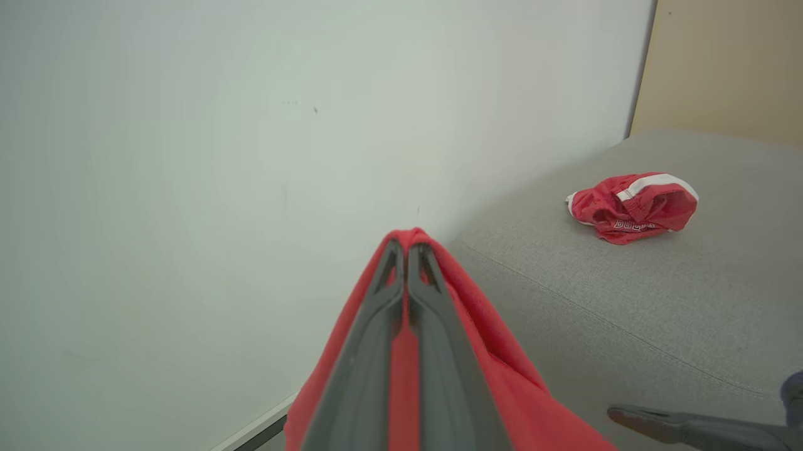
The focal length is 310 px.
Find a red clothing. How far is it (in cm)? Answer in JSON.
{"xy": [640, 205], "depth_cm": 47.2}
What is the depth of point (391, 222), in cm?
65.9
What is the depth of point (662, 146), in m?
0.902
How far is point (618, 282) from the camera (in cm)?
45.4
